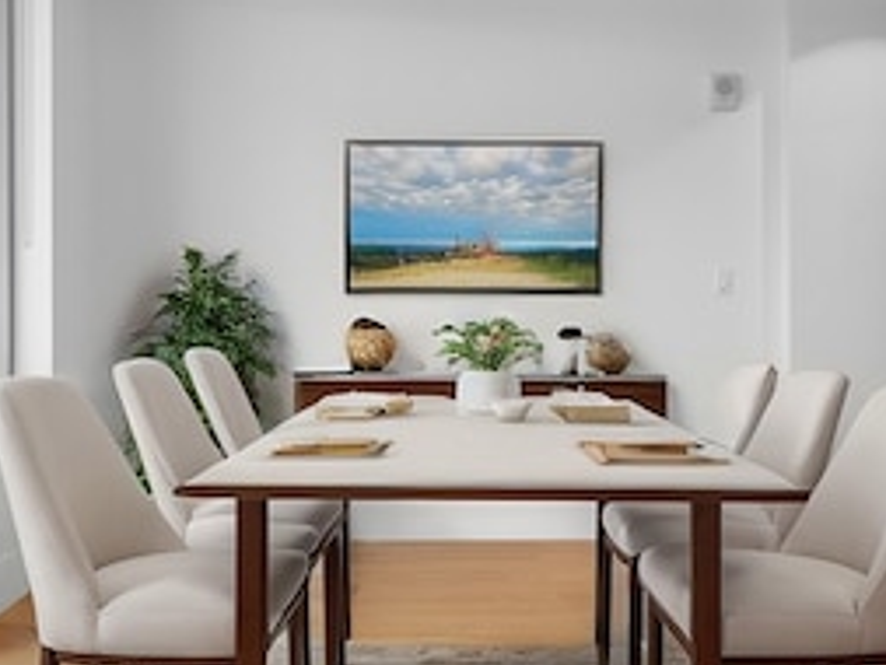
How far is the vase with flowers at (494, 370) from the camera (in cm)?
369.9
